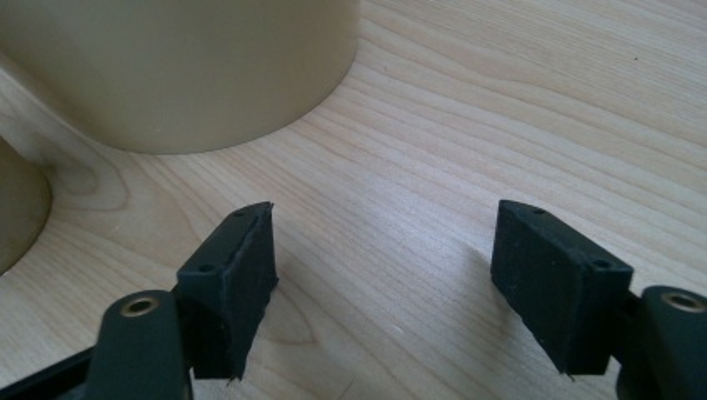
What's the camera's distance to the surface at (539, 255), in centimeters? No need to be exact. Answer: About 7 centimeters.
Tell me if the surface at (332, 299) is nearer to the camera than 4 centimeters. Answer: No.
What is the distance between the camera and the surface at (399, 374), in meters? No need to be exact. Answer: About 0.09 meters.
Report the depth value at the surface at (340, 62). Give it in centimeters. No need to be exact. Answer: About 14 centimeters.
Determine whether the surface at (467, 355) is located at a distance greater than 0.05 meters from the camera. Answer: Yes.
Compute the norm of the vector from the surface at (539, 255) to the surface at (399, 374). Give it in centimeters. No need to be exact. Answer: About 5 centimeters.
